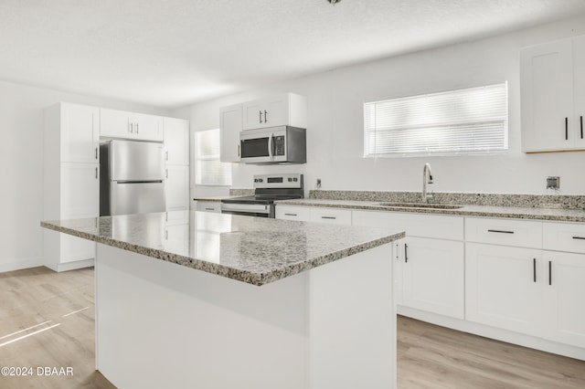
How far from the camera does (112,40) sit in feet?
10.6

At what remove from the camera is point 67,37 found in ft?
10.4

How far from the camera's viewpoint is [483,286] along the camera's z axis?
257cm

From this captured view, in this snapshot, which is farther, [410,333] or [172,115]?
[172,115]

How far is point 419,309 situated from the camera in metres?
2.90

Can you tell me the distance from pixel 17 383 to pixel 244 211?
2.41 m

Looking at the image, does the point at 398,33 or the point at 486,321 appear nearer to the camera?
the point at 486,321

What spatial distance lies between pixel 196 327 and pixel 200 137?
4.75 meters

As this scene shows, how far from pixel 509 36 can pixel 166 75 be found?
11.7ft

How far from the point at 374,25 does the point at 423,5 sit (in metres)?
0.43

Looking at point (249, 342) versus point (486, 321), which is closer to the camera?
point (249, 342)

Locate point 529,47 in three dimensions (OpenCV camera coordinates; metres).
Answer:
(1.73, -1.07, 2.61)

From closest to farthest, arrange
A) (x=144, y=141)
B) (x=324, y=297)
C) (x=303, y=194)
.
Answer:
(x=324, y=297) < (x=303, y=194) < (x=144, y=141)

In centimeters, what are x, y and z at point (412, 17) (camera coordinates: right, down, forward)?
(93, -137, 279)

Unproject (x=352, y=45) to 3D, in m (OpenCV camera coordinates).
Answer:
(0.56, -1.40, 3.36)

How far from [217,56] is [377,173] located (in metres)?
2.05

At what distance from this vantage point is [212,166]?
5.73 m

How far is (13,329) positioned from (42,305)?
545mm

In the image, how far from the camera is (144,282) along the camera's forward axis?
175 cm

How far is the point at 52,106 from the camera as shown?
4.61 m

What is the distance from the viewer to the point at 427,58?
11.4ft

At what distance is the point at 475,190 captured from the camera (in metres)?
3.20

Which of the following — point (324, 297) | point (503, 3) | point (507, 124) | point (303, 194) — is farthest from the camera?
point (303, 194)
